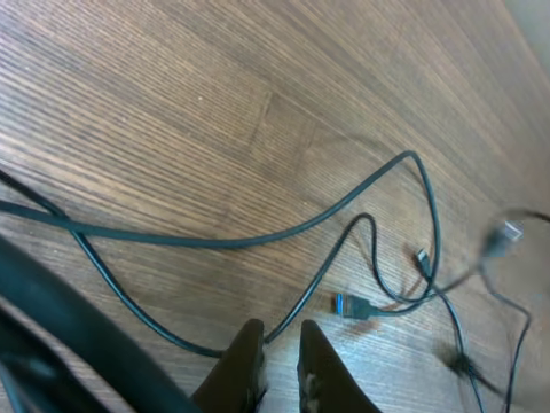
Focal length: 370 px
The tabletop at (149, 104) lies at roughly 18 centimeters from the camera.
The blue plug at (348, 303) lies at roughly 25 centimeters from the camera.
The spot at (217, 199) lies at roughly 20 centimeters from the camera.
The spot at (243, 353) lies at roughly 7 centimeters from the camera.
The spot at (479, 390) lies at roughly 35 centimeters from the camera.
The spot at (146, 99) lies at roughly 18 centimeters from the camera.
From the lens, the spot at (89, 99) is about 17 centimeters away.
Comparing how far the spot at (398, 228) and the spot at (300, 217) are from the camera, the farther is the spot at (398, 228).
